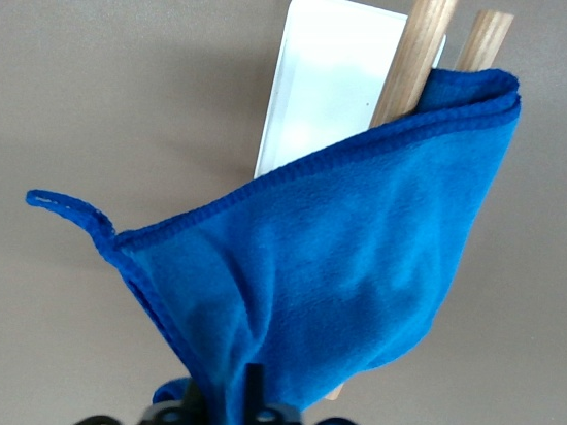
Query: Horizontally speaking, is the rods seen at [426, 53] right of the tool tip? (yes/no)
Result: Yes.
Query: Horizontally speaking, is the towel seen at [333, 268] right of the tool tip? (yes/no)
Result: Yes.
